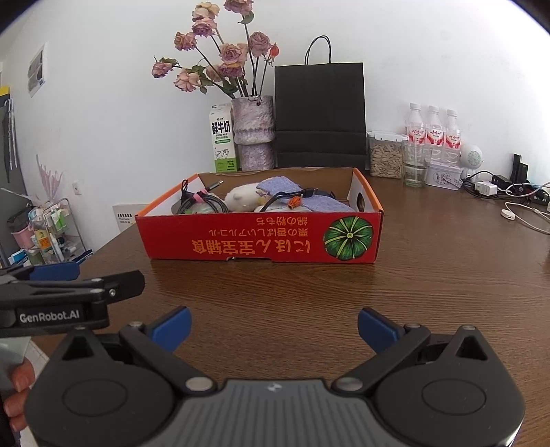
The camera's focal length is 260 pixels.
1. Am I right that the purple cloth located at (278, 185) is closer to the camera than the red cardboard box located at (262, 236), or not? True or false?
False
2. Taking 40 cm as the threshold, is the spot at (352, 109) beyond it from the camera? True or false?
True
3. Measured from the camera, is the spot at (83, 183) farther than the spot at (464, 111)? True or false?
True
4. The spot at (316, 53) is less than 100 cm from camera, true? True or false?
True
